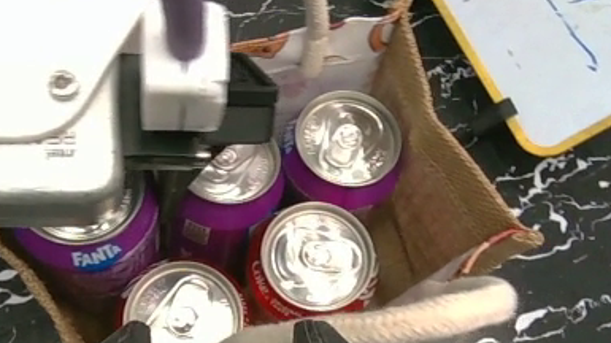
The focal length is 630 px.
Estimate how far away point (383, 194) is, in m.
0.323
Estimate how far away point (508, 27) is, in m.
0.428
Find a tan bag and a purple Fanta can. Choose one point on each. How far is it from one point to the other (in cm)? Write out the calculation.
Tan bag: at (448, 219), depth ≈ 30.5 cm
Purple Fanta can: at (345, 140), depth ≈ 31.8 cm
Offset in the image plane ≈ 6.4 cm
Depth offset = 31.8 − 30.5 = 1.3 cm
Distance = √(offset in the image plane² + depth offset²) = √(6.4² + 1.3²) = 6.5 cm
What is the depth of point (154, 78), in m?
0.107
